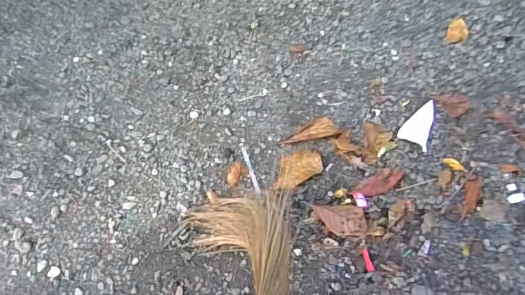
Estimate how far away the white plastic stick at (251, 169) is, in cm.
133.0
